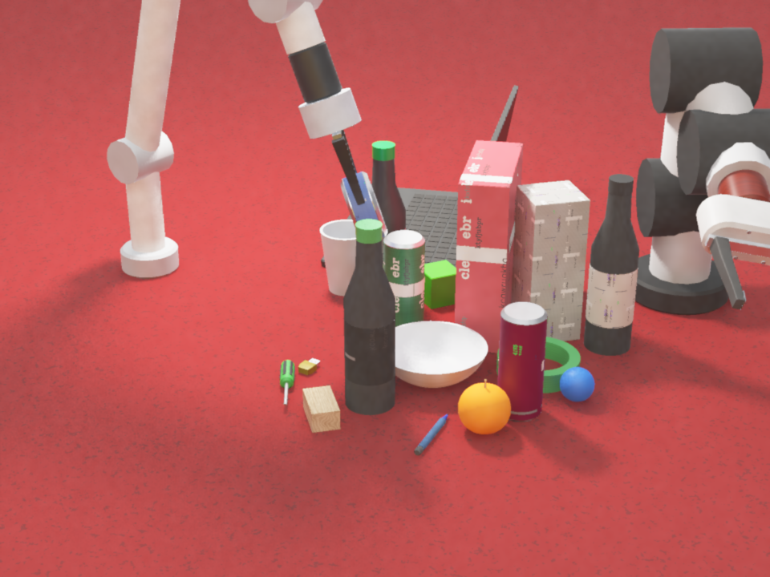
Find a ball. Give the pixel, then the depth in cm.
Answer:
(577, 384), 147.0 cm

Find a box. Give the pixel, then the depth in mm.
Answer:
(486, 236), 1534 mm

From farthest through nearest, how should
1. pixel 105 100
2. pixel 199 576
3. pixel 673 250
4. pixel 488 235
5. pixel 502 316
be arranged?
pixel 105 100
pixel 673 250
pixel 488 235
pixel 502 316
pixel 199 576

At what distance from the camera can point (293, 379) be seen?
1.519 metres

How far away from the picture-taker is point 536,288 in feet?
5.201

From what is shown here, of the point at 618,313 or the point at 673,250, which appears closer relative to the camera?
the point at 618,313

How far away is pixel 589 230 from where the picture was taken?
1962 mm

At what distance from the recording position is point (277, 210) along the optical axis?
2038 millimetres

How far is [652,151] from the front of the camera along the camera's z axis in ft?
7.525

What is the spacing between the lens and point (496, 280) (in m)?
1.558

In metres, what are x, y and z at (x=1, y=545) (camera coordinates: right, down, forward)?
(-0.384, 0.257, 1.246)

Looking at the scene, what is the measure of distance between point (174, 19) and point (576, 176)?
0.832 metres

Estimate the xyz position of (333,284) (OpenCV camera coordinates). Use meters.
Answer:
(-0.073, -0.005, 1.751)

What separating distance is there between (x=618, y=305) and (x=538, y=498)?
0.345 meters

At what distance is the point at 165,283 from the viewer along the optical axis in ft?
5.875

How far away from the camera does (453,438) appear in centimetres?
142.1

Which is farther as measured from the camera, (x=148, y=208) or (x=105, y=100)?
(x=105, y=100)

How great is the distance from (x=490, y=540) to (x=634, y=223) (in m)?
0.865

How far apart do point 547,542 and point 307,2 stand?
0.682 m
